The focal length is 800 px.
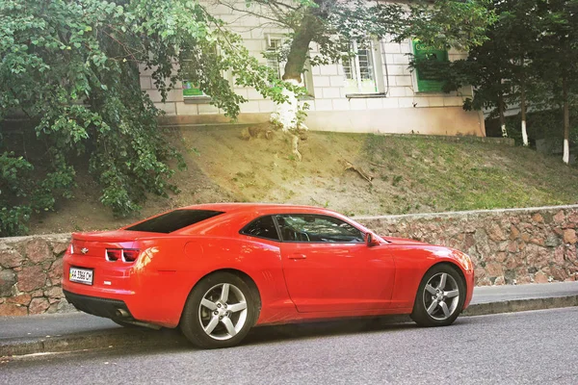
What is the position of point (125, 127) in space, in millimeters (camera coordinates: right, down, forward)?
(-2881, -1147, 14078)

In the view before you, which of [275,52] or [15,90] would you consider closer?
[15,90]

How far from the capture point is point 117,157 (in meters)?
14.6

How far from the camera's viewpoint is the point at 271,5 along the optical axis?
66.5ft

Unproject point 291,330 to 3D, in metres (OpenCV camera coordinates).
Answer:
(0.03, 1.59, 9.16)

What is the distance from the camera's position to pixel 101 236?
7.54 meters

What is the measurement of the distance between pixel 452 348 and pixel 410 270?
166cm

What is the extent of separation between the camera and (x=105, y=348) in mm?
7777

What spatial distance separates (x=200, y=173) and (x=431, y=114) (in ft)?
34.4

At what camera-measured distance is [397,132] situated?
2469 cm

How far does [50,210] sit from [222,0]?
9.54 metres

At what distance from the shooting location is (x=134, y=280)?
7090 millimetres

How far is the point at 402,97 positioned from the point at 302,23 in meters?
6.77

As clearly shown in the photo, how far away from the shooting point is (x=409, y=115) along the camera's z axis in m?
25.3

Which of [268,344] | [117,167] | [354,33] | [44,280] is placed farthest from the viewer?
[354,33]

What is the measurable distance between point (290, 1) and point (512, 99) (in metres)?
10.2

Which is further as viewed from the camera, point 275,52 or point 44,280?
point 275,52

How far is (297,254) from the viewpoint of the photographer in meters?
8.05

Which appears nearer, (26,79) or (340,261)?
(340,261)

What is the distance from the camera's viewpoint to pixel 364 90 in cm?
2517

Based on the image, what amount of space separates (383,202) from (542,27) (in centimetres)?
941

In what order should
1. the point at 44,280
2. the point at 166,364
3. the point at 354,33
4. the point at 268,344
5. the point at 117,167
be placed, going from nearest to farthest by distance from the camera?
the point at 166,364 → the point at 268,344 → the point at 44,280 → the point at 117,167 → the point at 354,33

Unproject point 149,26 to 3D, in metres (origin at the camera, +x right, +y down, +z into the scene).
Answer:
(-2.24, -2.67, 12.83)
